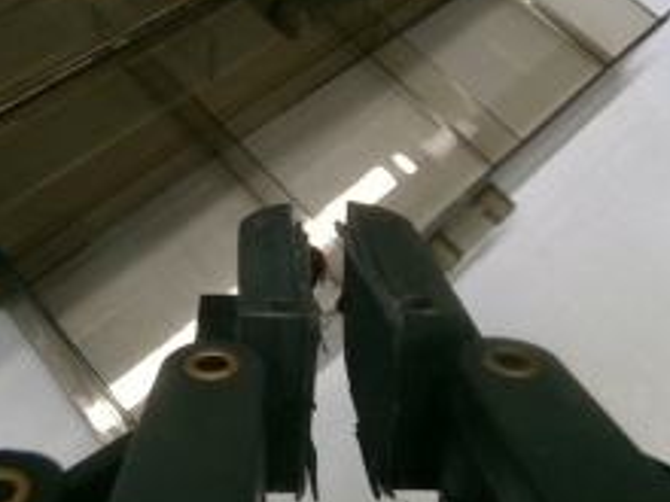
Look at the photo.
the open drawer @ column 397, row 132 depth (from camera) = 9.0in
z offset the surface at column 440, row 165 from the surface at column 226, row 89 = 1.5in
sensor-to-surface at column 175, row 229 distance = 7.7in
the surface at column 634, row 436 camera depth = 7.8in
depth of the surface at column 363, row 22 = 8.6in
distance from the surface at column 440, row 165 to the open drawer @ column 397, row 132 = 0.7in
